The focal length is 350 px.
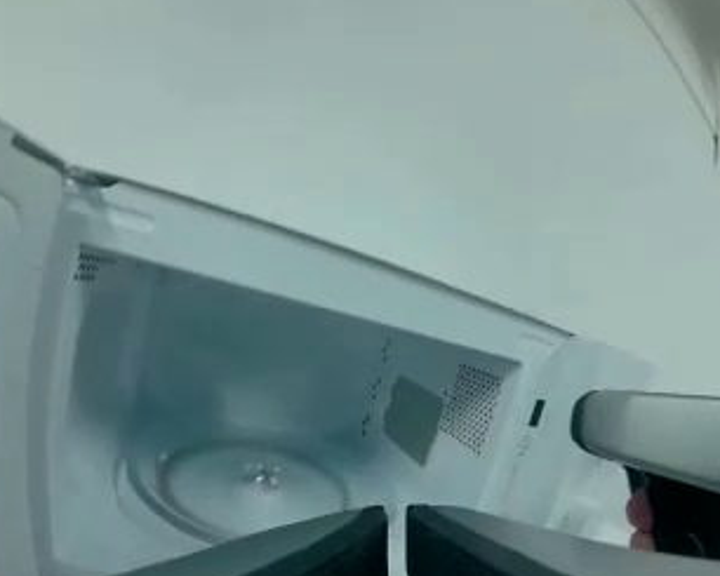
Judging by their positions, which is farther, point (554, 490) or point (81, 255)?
point (554, 490)

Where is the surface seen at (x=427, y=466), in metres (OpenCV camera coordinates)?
(0.062, 0.167, 0.302)

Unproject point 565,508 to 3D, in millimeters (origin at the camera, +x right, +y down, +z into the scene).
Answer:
(168, 177, 228)

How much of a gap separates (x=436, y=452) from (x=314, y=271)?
21.4cm

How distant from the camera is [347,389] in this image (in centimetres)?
41.5

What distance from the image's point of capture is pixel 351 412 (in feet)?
1.358

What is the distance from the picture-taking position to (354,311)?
0.196 metres

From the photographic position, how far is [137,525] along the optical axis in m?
0.209

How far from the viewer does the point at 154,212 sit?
153 millimetres

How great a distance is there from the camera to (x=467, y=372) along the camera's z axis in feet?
0.936

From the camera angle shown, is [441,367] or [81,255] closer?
[81,255]

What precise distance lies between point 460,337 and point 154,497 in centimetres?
27.6

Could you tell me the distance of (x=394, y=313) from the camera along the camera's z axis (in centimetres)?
20.6

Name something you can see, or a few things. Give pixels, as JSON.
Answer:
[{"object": "glass turntable plate", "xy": [248, 487]}]

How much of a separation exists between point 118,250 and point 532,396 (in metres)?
0.278

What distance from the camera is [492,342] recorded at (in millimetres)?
234

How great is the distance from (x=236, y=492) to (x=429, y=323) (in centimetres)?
23.9
